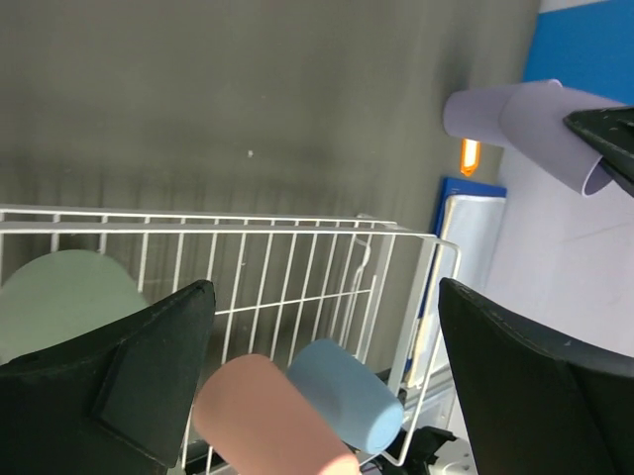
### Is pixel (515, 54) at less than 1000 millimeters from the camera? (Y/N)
Y

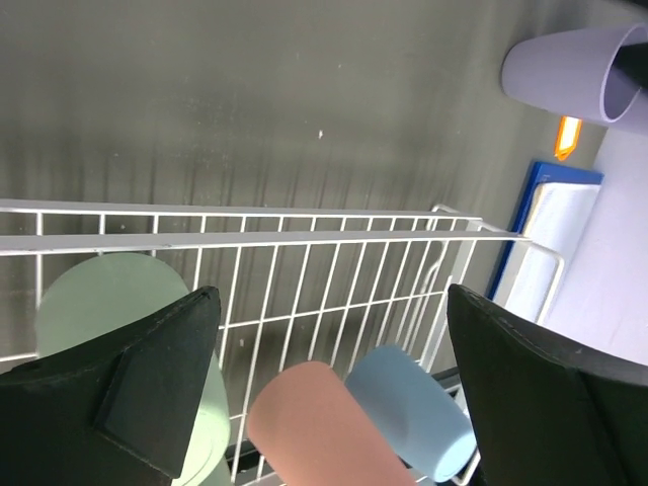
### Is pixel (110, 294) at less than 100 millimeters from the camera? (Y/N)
N

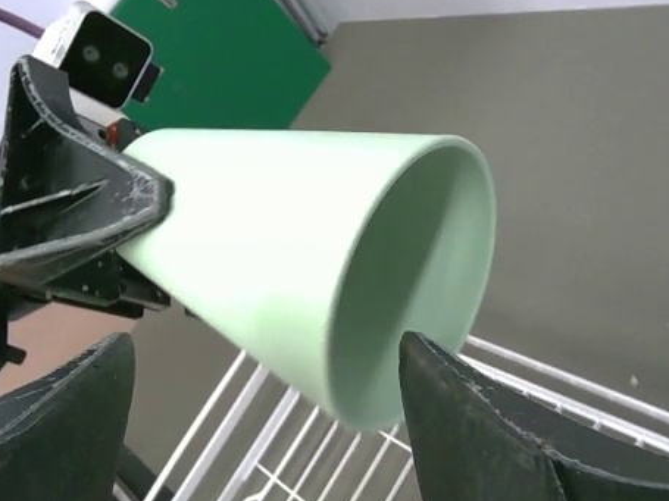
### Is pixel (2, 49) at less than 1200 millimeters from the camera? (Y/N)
Y

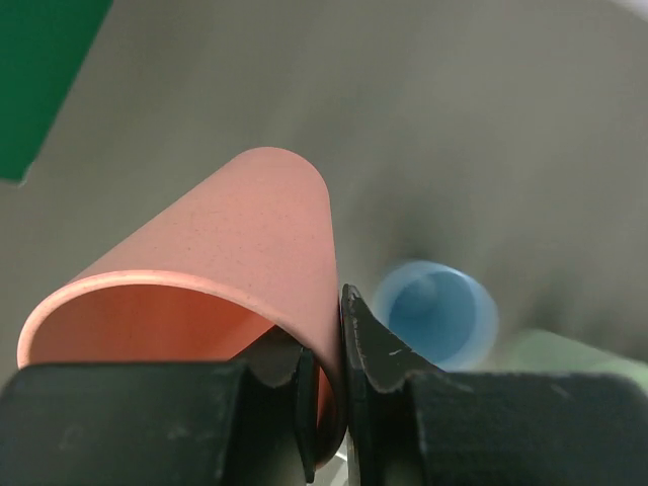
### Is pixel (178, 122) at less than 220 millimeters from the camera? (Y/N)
N

